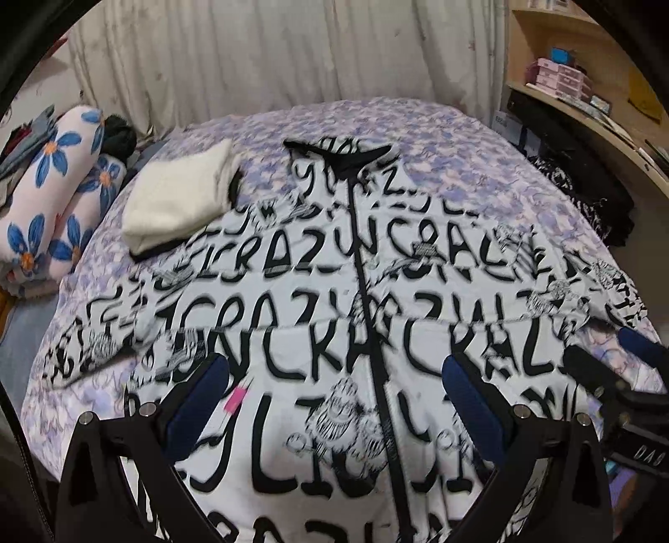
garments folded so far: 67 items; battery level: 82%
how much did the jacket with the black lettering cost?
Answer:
i can't tell what it cost from a photo.
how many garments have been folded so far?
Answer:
67 items have been folded so far.
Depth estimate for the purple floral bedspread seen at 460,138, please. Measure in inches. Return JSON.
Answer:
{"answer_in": 28.0}
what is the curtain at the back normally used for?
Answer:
covering a window or blocking light
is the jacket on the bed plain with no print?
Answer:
no, it's covered in print
